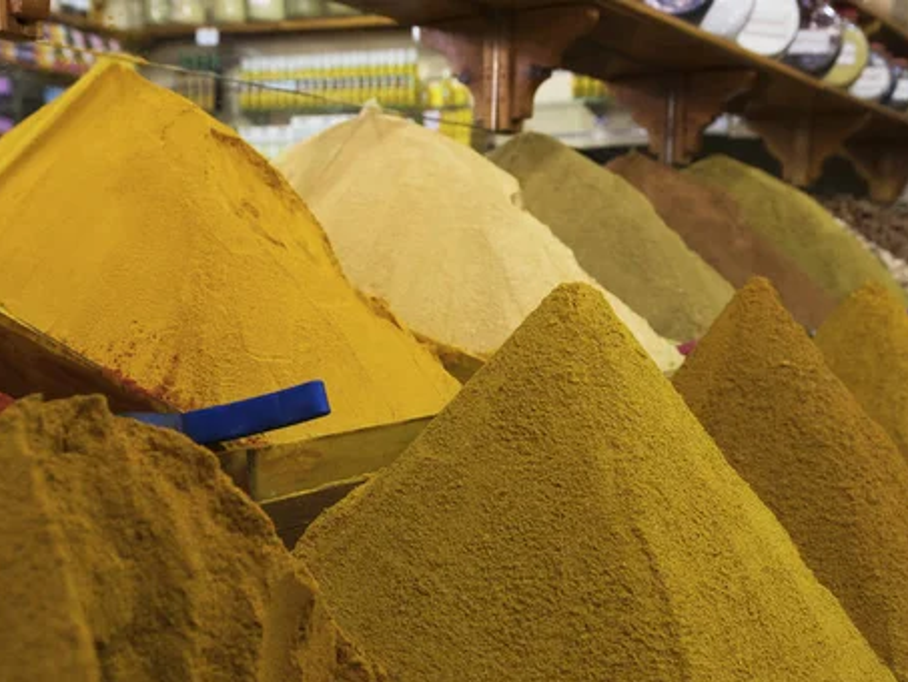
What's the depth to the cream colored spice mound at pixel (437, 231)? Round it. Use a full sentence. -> The distance from the camera to the cream colored spice mound at pixel (437, 231) is 1.6 meters.
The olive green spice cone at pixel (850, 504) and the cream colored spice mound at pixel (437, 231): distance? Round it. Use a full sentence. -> A string stretched from the olive green spice cone at pixel (850, 504) to the cream colored spice mound at pixel (437, 231) would measure 0.5 meters.
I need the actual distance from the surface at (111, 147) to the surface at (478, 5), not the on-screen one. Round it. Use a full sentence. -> As the crow flies, the surface at (111, 147) to the surface at (478, 5) is 0.9 meters.
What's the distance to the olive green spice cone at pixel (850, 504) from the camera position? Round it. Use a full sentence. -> Looking through the camera, the olive green spice cone at pixel (850, 504) is about 1.3 meters away.
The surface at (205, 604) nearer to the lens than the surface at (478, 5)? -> Yes.
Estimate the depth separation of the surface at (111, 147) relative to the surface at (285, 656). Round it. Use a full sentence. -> The surface at (111, 147) is farther from the camera than the surface at (285, 656) by 0.3 meters.
